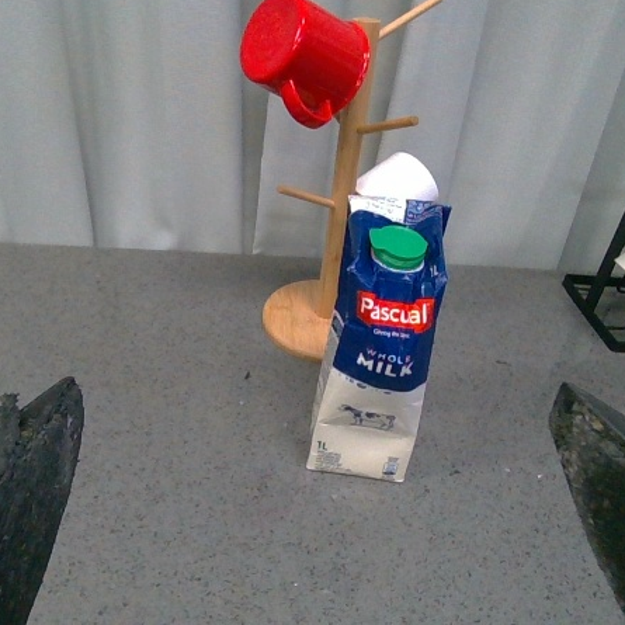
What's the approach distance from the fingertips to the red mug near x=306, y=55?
Around 32.7 centimeters
